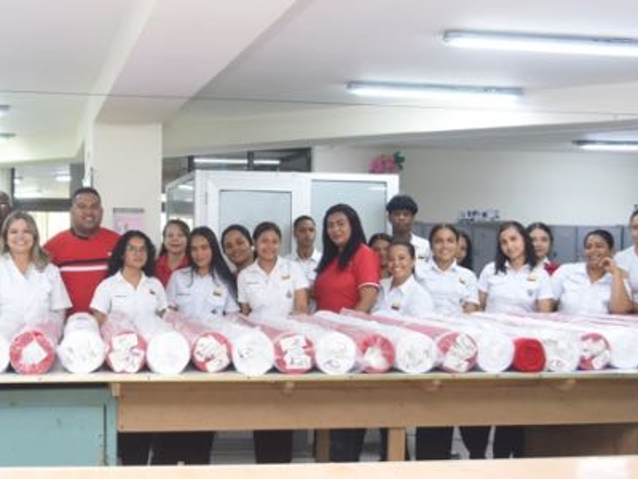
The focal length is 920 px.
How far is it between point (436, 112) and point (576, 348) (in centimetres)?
403

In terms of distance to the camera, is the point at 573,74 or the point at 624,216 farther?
the point at 624,216

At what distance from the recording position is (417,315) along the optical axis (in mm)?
4106

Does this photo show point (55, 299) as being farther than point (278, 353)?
Yes

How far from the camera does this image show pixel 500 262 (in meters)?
4.81

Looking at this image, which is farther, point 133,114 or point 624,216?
point 624,216

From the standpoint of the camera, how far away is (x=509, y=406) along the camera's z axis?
3301 millimetres

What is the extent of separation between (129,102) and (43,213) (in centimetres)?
544

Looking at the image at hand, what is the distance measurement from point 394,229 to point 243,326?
257 centimetres

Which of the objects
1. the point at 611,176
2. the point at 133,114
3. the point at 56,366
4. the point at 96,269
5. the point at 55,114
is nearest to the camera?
the point at 56,366

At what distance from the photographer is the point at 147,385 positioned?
9.75ft

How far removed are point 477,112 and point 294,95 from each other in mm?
1382

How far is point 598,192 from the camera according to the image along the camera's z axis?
10.5 m

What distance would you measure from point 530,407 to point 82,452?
1.56 metres

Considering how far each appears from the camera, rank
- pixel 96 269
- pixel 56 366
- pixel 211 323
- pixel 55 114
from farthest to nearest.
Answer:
1. pixel 55 114
2. pixel 96 269
3. pixel 211 323
4. pixel 56 366

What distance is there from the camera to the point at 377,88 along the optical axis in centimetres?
639

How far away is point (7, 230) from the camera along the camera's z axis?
12.4 ft

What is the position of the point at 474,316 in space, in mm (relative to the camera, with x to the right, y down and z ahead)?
(649, 326, 3943)

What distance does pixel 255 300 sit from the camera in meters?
4.38

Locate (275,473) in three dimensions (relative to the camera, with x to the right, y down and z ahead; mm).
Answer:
(-75, 394, 1545)

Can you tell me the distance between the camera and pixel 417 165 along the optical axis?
9.81m

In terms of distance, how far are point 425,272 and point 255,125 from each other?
3220mm

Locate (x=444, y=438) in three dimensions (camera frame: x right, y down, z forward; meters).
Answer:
(0.53, 0.85, 3.98)
